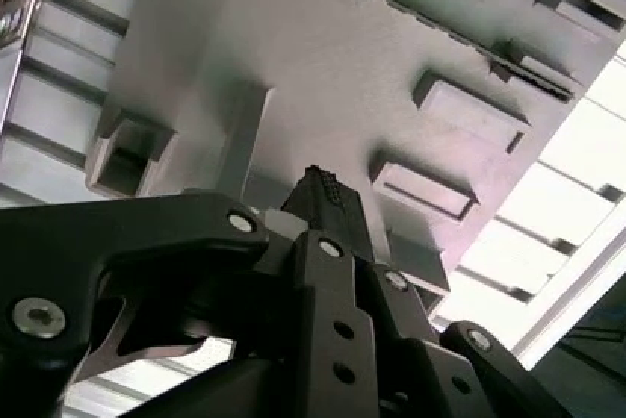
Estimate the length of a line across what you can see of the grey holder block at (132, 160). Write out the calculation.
Actual size ≈ 3.2 cm
Endpoints: (94, 143), (158, 171)
Apparent size = √((158 - 94)² + (171 - 143)²) = 70 px
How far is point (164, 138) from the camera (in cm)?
30.5
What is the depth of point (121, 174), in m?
0.302
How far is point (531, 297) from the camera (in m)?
0.373
